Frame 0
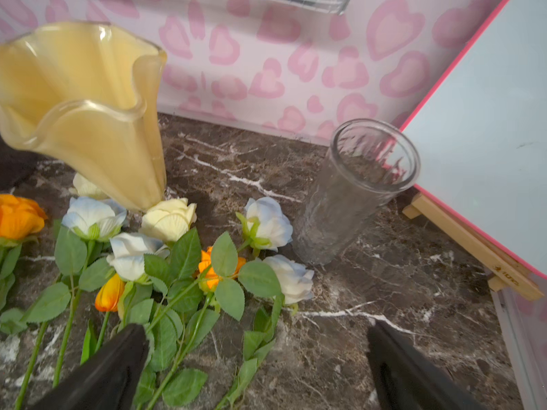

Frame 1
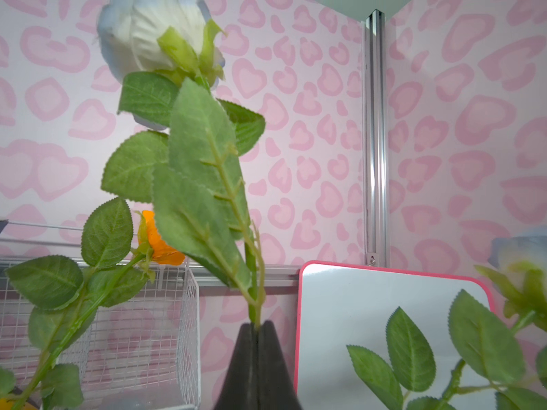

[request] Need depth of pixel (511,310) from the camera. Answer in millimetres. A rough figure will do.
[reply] Around 207 millimeters.
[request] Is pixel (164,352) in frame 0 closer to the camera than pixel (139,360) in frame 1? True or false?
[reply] True.
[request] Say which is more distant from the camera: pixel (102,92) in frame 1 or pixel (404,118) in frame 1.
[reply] Pixel (404,118) in frame 1.
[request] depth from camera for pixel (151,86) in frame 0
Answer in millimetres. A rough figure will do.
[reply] Around 198 millimeters.
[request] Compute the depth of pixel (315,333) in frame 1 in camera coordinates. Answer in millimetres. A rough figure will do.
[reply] Around 366 millimeters.
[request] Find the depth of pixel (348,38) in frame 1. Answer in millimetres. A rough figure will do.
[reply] Around 579 millimeters.
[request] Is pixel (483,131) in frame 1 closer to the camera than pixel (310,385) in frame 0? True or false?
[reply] False.
